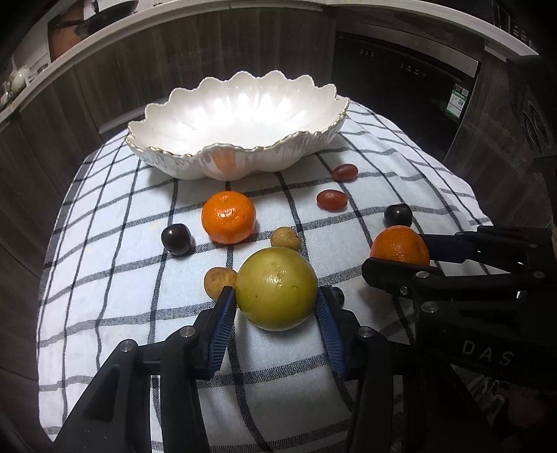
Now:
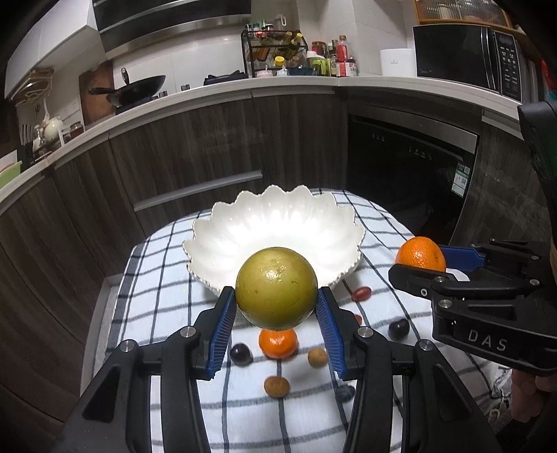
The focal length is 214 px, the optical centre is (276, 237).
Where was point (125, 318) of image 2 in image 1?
[65, 226]
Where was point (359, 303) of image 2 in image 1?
[343, 184]
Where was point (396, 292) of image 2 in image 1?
[389, 179]
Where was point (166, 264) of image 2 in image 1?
[116, 160]
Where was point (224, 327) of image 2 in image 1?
on the gripper
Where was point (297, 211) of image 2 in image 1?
[269, 93]
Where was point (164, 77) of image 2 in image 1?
[136, 3]
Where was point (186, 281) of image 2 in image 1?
[133, 171]
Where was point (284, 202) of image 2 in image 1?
[254, 84]
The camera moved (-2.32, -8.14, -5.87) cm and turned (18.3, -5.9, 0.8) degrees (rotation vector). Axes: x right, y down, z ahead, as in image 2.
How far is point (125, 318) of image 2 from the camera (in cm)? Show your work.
Match in image 1: (65, 226)
Lens distortion: too large to triangulate
Estimated depth ~ 26.9 cm
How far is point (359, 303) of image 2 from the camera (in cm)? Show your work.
Match in image 1: (343, 184)
Lens distortion: too large to triangulate
Estimated depth ~ 27.5 cm
